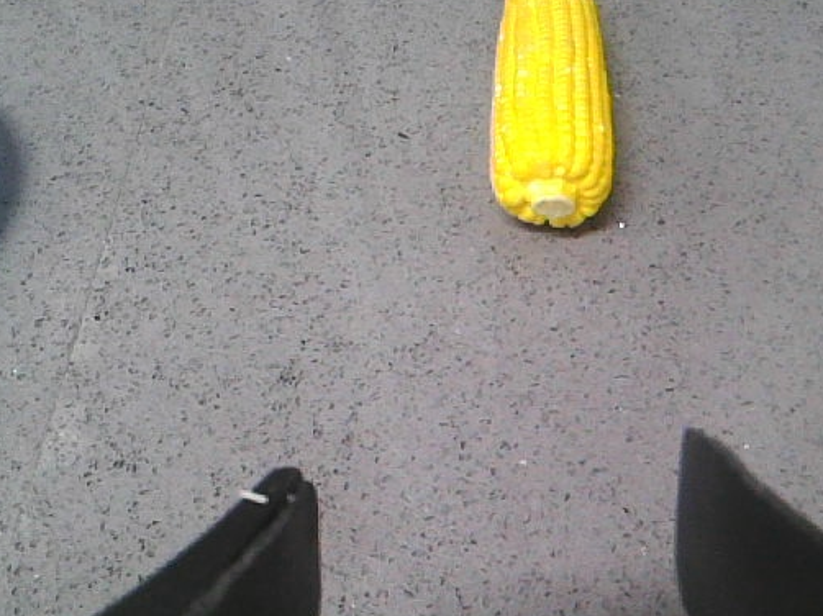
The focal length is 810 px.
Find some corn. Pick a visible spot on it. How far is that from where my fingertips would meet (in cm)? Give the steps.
Where the fingertips would meet: at (507, 521), depth ≈ 11.7 cm
Corn: at (551, 102), depth ≈ 32.8 cm
Ahead = object depth - fingertip depth = 32.8 - 11.7 = 21.1 cm
Right of the fingertips ≈ 2.3 cm
Down from the fingertips ≈ -11.2 cm
Total distance = √(ahead² + right² + down²) = √(21.1² + 2.3² + (-11.2)²) = 24.0 cm
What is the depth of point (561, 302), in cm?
32.6
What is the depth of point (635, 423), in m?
0.296
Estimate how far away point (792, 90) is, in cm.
39.6
